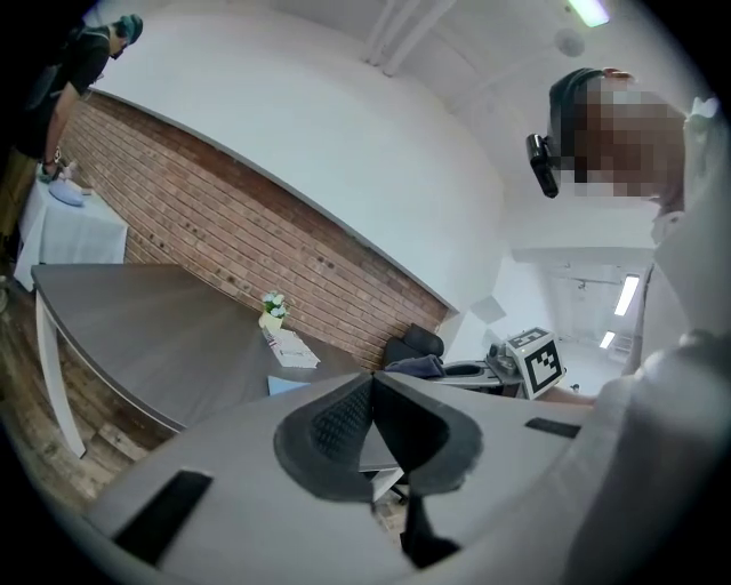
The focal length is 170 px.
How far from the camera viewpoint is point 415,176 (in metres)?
1.04

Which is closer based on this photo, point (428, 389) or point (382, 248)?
point (428, 389)

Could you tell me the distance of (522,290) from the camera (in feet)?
4.82

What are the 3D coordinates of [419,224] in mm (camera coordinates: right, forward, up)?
(341, 1085, 428)

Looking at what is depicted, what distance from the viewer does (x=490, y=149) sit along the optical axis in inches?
50.54

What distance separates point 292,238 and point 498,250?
5.281ft

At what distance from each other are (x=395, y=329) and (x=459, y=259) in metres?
0.74

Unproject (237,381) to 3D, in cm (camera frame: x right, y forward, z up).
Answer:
(-33.3, 34.3, -23.5)

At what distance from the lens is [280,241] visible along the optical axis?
35.15 inches

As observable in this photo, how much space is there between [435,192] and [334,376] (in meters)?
1.33

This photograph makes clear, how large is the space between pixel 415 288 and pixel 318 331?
0.77 m

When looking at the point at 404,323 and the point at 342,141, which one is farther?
the point at 404,323

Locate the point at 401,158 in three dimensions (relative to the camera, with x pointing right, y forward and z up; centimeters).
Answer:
(22.0, 98.3, 87.4)

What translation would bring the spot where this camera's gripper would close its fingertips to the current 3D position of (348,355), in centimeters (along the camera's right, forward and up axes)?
(-13.3, 94.3, -37.8)

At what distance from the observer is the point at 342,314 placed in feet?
3.56

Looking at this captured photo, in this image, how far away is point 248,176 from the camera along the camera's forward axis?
0.76 meters

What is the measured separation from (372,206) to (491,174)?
1550 mm

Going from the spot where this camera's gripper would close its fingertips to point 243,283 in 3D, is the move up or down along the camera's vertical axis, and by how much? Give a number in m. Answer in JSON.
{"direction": "up", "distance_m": 0.079}

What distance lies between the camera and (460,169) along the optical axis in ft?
3.96

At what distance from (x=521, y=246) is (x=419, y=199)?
38.87 inches

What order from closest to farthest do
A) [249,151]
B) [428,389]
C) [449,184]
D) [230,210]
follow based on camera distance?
[428,389]
[249,151]
[230,210]
[449,184]

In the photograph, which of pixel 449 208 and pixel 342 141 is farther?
pixel 449 208

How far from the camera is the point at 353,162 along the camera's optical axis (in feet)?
2.85

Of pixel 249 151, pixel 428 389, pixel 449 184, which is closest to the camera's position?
pixel 428 389

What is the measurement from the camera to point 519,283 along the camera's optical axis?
1397mm

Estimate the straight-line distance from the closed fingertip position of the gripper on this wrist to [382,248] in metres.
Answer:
0.94

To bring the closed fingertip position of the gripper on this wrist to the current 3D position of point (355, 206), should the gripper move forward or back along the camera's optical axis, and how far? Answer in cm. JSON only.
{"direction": "forward", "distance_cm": 79.7}
